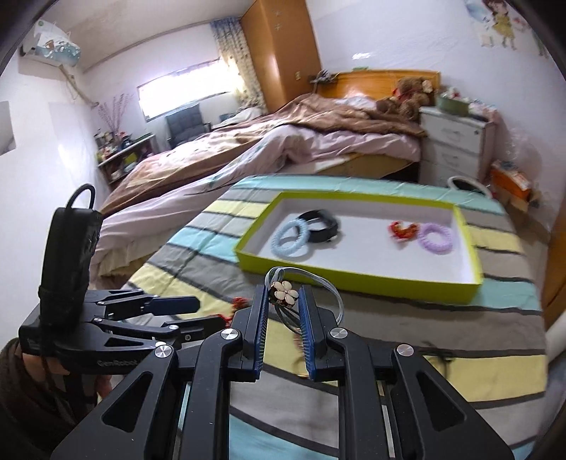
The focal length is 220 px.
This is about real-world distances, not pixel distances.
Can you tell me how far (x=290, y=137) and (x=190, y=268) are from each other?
0.638 m

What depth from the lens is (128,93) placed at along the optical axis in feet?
5.772

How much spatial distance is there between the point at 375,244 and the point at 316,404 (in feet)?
0.645

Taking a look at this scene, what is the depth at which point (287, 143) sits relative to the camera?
746mm

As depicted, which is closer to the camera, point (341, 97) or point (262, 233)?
point (262, 233)

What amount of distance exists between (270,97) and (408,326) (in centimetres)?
276.0

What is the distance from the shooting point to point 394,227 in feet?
0.794

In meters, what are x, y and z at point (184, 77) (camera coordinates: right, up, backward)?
(-1.246, 2.071, -2.041)

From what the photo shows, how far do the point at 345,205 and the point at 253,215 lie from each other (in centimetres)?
15.7

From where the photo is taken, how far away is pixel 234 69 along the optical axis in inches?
84.27

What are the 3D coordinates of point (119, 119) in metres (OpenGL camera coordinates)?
(-2.032, 1.478, -1.860)

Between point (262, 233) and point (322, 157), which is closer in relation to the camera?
point (262, 233)

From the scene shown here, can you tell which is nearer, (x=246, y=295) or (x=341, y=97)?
(x=246, y=295)

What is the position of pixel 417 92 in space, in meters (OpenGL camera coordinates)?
(0.852, 0.908, -0.930)

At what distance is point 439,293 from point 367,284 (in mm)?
75

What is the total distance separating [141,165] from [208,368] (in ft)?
5.311

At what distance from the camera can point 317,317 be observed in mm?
86

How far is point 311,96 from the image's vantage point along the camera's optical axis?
6.116ft

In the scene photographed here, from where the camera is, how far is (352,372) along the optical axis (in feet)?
0.177

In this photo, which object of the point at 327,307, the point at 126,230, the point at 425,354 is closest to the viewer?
the point at 425,354

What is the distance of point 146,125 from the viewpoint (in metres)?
2.095

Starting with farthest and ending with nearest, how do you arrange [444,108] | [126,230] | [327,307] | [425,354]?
[444,108] → [126,230] → [327,307] → [425,354]

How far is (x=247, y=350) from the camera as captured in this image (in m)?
0.070
